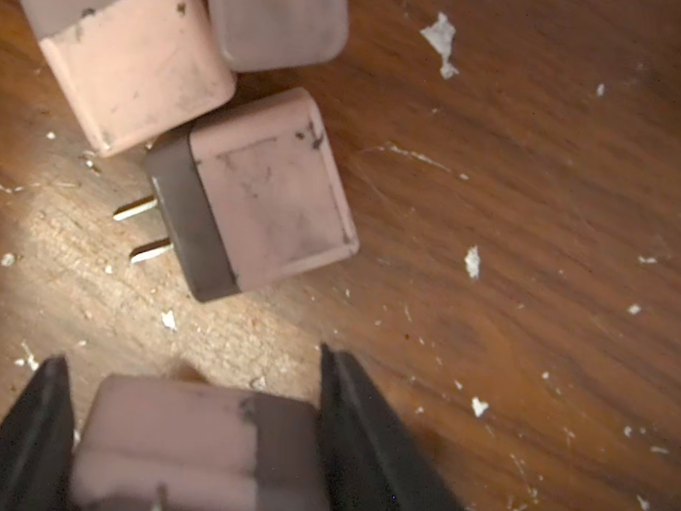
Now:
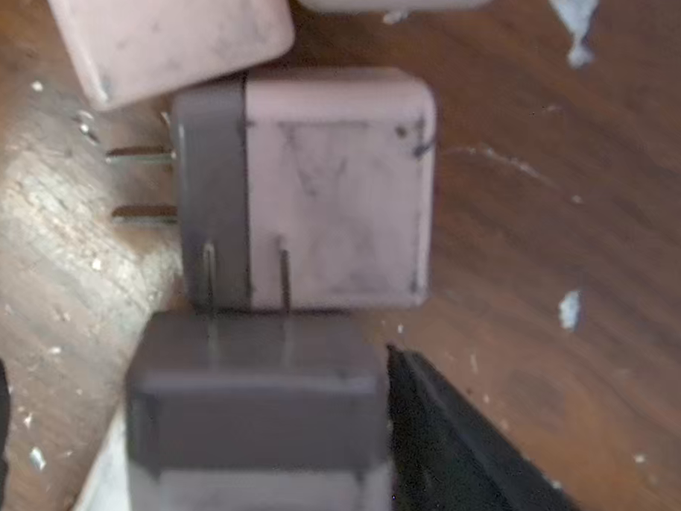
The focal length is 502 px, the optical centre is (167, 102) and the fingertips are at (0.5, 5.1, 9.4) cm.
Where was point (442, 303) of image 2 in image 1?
[377, 268]
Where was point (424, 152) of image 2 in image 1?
[320, 144]
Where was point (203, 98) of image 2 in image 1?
[164, 153]
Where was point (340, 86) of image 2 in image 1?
[253, 116]
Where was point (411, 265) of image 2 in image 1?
[339, 223]
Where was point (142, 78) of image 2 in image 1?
[131, 131]
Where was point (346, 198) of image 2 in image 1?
[279, 193]
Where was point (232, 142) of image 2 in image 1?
[190, 177]
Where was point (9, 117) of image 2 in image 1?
[31, 161]
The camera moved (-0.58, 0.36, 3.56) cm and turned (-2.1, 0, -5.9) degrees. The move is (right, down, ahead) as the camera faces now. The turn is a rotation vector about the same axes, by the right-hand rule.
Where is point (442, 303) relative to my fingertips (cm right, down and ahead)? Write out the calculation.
Same point in image 1: (377, 268)
Lens distortion: small
Without the rotation = (377, 268) rotated by (2.1, 0, 5.9) degrees = (357, 268)
Parallax in x = 357 - 442 = -85 px
Pixels from centre = 357 - 167 = 190 px
Depth = (focal length × move right - pixels from centre × move ahead) / parallax = (502 × (-0.58) - 190 × 3.56) / (-85) = (-291.16 - 676.4) / (-85) = -967.56 / (-85) = 11.4 cm
Right of the camera ≈ 6.2 cm
Down from the camera ≈ 4.3 cm
Offset = (right, down, depth) - fingertips = (6.2, 4.3, 11.4) - (0.5, 5.1, 9.4) = (5.7, -0.8, 2.0) cm
Between the fingers? no
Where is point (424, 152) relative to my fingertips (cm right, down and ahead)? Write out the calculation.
Same point in image 1: (320, 144)
Lens distortion: small
Without the rotation = (320, 144) rotated by (2.1, 0, 5.9) degrees = (315, 141)
Parallax in x = 315 - 424 = -109 px
Pixels from centre = 315 - 167 = 148 px
Depth = (focal length × move right - pixels from centre × move ahead) / parallax = (502 × (-0.58) - 148 × 3.56) / (-109) = (-291.16 - 526.88) / (-109) = -818.04 / (-109) = 7.5 cm
Right of the camera = (x - centre x) × depth / focal length = (424 - 167) × 7.5 / 502 = 3.8 cm
Down from the camera = (y - centre y) × depth / focal length = (152 - 102) × 7.5 / 502 = 0.7 cm
Offset = (right, down, depth) - fingertips = (3.8, 0.7, 7.5) - (0.5, 5.1, 9.4) = (3.3, -4.4, -1.9) cm
Between the fingers? no
